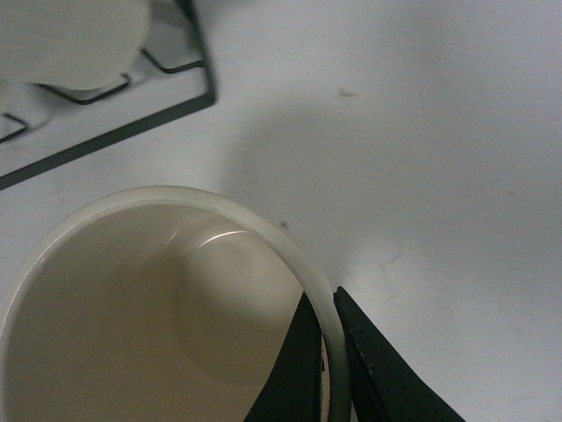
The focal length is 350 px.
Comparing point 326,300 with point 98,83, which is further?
point 98,83

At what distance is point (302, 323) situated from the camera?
3.11 inches

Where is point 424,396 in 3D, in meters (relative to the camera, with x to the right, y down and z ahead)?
(0.026, 0.033, 0.063)

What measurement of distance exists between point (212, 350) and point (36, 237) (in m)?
0.174

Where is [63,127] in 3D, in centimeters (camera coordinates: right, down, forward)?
(-15.1, -6.1, 24.0)

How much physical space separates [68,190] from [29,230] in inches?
1.66

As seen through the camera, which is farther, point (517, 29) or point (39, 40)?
point (517, 29)

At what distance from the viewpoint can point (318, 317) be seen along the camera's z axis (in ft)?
0.263

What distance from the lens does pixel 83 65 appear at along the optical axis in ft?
0.488

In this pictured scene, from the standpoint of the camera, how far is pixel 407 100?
0.192 m

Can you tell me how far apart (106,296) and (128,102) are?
0.155 meters

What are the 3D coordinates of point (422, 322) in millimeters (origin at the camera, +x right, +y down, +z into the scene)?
(71, 54, 175)

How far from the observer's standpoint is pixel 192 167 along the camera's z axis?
0.717 ft

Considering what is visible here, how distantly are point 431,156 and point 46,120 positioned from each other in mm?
253

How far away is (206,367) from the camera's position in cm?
14.9

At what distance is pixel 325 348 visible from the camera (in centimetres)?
8.0

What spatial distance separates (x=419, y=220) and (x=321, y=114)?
0.264ft

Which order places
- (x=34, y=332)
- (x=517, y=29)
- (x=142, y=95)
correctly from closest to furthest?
(x=34, y=332) → (x=517, y=29) → (x=142, y=95)

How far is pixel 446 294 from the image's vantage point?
0.572 ft

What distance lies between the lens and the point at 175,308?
154mm

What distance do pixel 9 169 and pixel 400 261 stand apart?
0.900 feet

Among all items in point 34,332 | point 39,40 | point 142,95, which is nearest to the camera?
point 34,332

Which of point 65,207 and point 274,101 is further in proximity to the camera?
point 65,207
